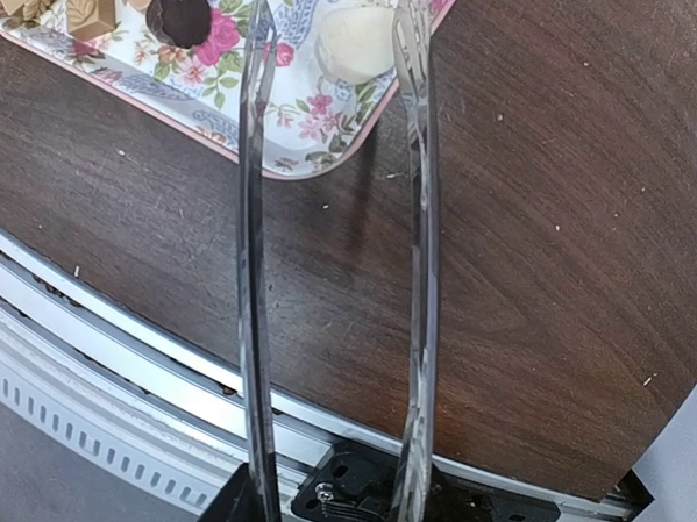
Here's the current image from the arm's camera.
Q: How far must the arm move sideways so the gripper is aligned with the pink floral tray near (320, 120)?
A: 6 mm to the left.
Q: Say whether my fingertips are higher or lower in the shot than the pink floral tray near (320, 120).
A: Lower.
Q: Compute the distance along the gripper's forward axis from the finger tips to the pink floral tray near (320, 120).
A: 104 mm.
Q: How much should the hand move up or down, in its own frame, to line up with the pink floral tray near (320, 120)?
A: 81 mm up.
